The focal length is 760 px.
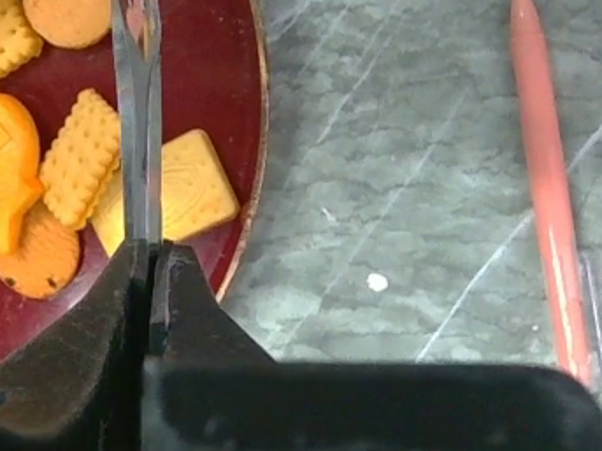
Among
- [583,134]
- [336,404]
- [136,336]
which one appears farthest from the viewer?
[583,134]

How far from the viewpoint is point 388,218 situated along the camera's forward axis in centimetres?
28.3

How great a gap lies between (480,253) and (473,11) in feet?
0.277

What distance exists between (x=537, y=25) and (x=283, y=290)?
0.129 metres

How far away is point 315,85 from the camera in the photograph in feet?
0.917

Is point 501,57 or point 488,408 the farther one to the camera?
point 501,57

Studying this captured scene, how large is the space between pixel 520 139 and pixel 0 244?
0.195 meters

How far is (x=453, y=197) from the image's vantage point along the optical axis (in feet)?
0.914

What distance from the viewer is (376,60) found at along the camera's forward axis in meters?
0.275

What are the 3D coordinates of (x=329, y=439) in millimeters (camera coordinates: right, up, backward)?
(1, -9, -33)

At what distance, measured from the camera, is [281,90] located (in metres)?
0.282

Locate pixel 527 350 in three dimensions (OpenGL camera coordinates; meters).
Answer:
(0.077, -0.043, -0.283)

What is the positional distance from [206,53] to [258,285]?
0.090 metres

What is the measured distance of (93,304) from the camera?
104 millimetres

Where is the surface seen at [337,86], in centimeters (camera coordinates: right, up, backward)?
(1.3, 5.1, -27.9)

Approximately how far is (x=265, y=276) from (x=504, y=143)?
98 millimetres

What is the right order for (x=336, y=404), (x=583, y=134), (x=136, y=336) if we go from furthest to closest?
(x=583, y=134)
(x=136, y=336)
(x=336, y=404)

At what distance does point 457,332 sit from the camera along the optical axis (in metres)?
0.286

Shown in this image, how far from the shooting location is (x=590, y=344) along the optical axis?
27.5 centimetres

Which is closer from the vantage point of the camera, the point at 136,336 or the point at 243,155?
the point at 136,336

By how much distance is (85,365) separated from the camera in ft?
0.270

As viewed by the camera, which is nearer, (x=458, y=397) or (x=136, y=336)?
(x=458, y=397)
